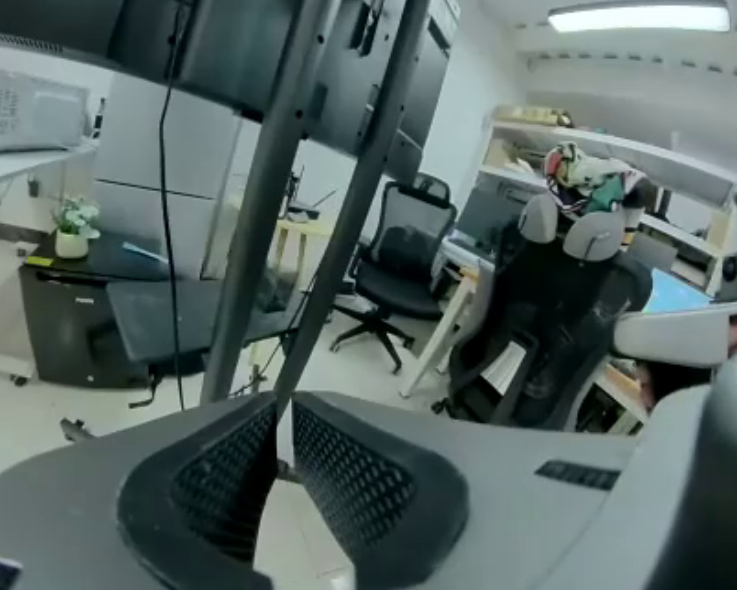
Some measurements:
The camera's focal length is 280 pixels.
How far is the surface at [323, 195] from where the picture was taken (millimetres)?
Approximately 1662mm
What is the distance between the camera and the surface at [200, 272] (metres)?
Approximately 1.145m
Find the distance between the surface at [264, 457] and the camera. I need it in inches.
Approximately 3.7in
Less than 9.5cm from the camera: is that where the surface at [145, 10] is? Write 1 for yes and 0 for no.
0
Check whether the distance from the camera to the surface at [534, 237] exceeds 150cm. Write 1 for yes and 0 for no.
0
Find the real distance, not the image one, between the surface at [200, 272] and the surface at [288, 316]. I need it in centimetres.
Approximately 81.3cm
